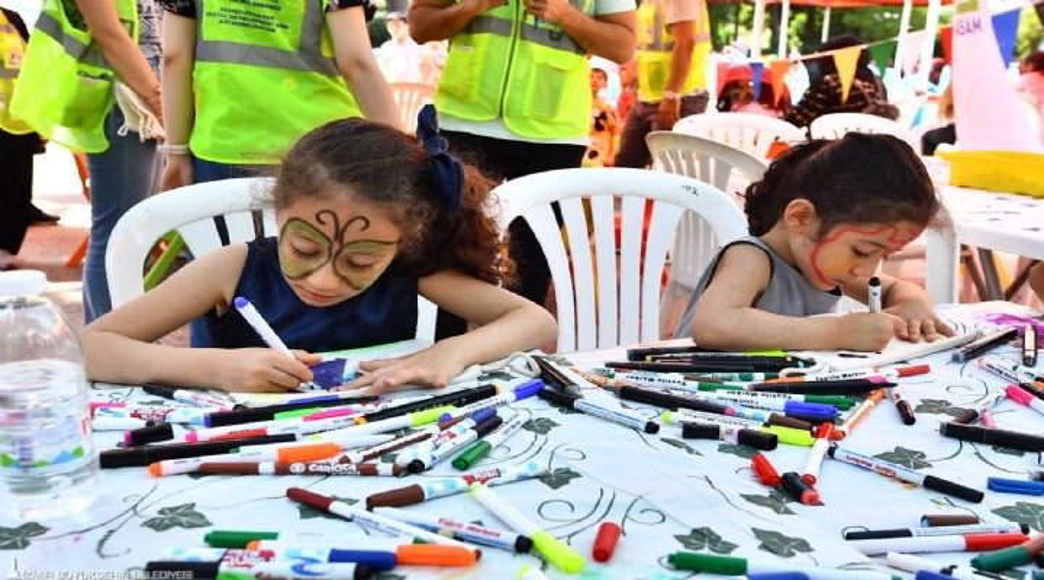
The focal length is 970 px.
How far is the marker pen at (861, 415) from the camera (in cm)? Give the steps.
Edge pixels: (883, 388), (834, 439)
Physical span across the line of sight ≈ 8.3 cm
Span in pixels = √((883 − 834)² + (439 − 388)²) = 71 px
Depth = focal length × physical span ÷ span in pixels = 970 × 8.3 ÷ 71 = 113.4 cm
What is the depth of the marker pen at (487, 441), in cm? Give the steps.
Edge pixels: (453, 468), (531, 413)
Physical span across the line of sight ≈ 9.7 cm
Span in pixels = √((531 − 453)² + (468 − 413)²) = 95 px
Depth = focal length × physical span ÷ span in pixels = 970 × 9.7 ÷ 95 = 99.0 cm
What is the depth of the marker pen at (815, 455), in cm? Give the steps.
Edge pixels: (830, 423), (806, 484)
Physical span across the line of sight ≈ 6.7 cm
Span in pixels = √((830 − 806)² + (484 − 423)²) = 66 px
Depth = focal length × physical span ÷ span in pixels = 970 × 6.7 ÷ 66 = 98.5 cm
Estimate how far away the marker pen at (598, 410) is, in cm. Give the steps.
Edge pixels: (538, 391), (658, 431)
Physical span across the line of sight ≈ 14.2 cm
Span in pixels = √((658 − 538)² + (431 − 391)²) = 126 px
Depth = focal length × physical span ÷ span in pixels = 970 × 14.2 ÷ 126 = 109.3 cm
